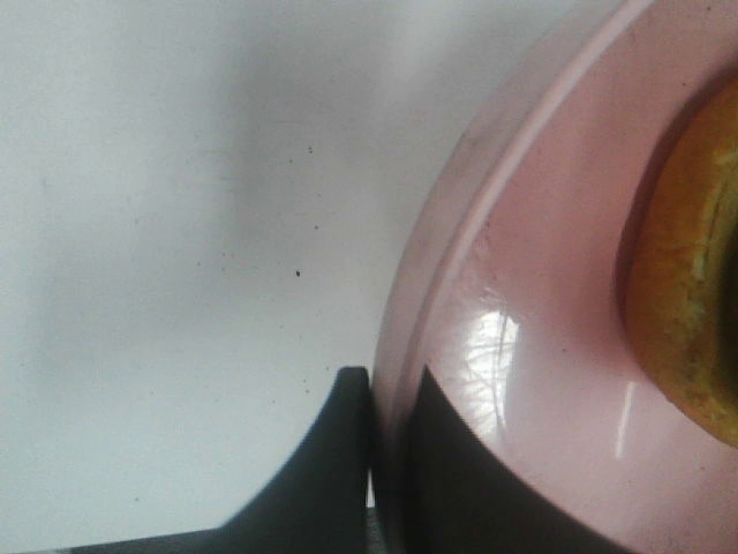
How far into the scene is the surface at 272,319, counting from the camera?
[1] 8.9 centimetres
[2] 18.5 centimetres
[2] 18.5 centimetres

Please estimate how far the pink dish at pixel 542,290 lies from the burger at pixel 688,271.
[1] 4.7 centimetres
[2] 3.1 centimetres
[2] 3.1 centimetres

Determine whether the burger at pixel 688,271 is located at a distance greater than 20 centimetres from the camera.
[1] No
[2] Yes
[1] No

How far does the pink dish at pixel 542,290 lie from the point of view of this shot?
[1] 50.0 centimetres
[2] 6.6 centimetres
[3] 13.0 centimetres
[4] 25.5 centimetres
[3] 13.0 centimetres

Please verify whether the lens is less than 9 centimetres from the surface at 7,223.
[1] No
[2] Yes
[1] No

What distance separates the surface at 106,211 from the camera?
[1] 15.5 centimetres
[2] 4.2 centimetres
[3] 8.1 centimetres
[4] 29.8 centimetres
[1] 15.5 centimetres

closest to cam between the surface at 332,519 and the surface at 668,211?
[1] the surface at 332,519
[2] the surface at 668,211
[1] the surface at 332,519

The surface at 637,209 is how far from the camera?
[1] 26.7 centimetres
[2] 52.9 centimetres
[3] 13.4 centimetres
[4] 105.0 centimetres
[3] 13.4 centimetres

